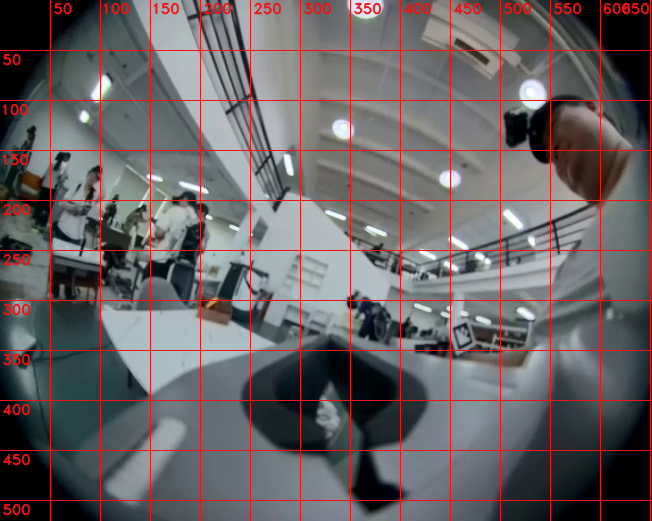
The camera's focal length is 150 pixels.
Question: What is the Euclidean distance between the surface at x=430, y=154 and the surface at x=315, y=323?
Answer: 6.30 m

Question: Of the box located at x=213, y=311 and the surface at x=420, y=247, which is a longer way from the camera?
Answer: the surface at x=420, y=247

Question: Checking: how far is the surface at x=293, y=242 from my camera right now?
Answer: 4.23 m

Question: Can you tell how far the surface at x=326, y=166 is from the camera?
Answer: 5.93 m

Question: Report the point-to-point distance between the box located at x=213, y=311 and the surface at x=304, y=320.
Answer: 3.29 m

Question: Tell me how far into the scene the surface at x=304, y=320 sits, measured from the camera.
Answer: 3.76 m

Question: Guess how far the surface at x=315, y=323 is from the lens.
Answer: 3.63 m

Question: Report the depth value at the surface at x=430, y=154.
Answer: 3.90 m

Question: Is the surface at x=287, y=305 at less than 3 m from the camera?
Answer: no

